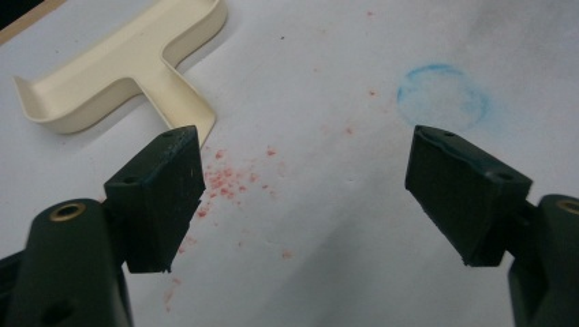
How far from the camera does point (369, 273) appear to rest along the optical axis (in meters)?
0.13

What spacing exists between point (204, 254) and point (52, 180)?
0.13 m

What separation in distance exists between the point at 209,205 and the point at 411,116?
0.12m

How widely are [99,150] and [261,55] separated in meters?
0.13

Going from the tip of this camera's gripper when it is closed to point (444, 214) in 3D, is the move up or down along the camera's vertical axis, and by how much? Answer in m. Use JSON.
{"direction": "down", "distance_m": 0.020}

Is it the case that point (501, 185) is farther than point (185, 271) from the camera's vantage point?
No

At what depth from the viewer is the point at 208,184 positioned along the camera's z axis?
171 mm

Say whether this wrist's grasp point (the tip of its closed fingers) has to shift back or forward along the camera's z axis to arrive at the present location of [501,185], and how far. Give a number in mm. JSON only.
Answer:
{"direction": "back", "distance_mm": 37}

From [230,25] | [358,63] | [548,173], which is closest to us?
[548,173]

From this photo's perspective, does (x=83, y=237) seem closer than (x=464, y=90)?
Yes

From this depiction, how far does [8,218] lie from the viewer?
193 mm

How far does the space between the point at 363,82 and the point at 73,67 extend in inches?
9.90

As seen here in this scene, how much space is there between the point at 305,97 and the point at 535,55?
129mm

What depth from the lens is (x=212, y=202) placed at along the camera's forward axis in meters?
0.16

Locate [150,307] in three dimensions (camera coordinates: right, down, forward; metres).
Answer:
(-0.068, 0.070, 0.144)

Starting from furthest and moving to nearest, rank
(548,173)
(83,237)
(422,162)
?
1. (548,173)
2. (422,162)
3. (83,237)

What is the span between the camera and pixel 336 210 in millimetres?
146

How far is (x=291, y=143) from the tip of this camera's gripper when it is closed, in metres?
0.06

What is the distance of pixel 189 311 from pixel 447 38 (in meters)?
0.21

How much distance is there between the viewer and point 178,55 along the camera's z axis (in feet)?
0.73

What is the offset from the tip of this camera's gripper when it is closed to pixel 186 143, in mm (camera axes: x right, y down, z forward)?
(-38, -2, -11)

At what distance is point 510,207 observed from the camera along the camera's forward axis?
0.07m

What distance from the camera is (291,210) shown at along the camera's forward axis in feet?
0.50

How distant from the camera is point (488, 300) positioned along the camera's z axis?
0.12 m

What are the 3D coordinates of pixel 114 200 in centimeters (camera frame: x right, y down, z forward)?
(-4.3, 0.9, 7.3)

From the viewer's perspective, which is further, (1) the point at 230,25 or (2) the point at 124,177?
(1) the point at 230,25

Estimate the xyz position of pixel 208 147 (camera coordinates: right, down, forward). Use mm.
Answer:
(-50, -10, 183)
